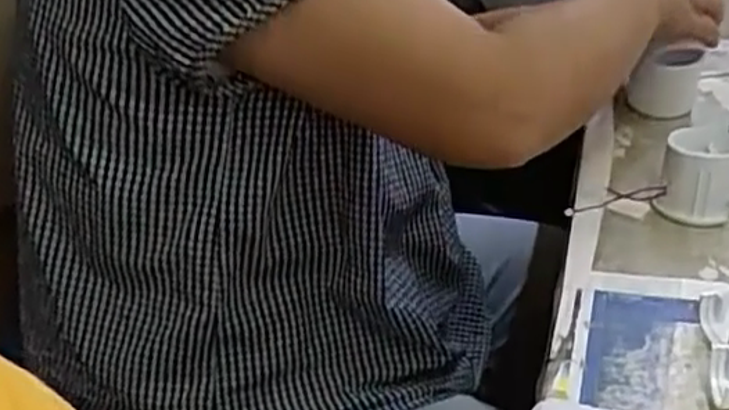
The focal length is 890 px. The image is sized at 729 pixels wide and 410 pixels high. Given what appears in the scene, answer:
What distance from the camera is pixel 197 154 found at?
1.983 feet

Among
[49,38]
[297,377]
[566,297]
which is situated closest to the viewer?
[566,297]

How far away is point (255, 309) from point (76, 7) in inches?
9.25

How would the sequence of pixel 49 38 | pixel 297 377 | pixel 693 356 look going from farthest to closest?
pixel 297 377 → pixel 49 38 → pixel 693 356

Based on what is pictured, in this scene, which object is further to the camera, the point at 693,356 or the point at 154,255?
the point at 154,255

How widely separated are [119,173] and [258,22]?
16.4cm

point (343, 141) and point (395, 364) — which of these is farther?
point (395, 364)

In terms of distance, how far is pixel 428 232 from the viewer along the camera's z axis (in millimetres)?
755

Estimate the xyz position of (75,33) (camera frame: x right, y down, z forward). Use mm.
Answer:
(-179, -106, 584)

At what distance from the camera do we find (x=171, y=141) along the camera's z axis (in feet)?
1.976

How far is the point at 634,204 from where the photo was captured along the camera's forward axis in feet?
1.963

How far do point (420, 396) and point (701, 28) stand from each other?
0.364m

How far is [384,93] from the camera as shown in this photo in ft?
1.719

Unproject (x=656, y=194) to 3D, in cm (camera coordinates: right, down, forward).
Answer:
(20.0, -0.7, 59.4)

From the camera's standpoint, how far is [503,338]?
91.6cm

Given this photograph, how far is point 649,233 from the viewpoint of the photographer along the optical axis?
58.9 centimetres

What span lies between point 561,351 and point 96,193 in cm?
34.0

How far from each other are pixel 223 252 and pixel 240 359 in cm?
8.1

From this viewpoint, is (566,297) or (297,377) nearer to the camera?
(566,297)

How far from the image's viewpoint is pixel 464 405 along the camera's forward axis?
27.50 inches

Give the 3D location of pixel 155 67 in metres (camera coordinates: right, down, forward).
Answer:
(-0.127, -0.084, 0.567)

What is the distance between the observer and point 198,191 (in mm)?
622
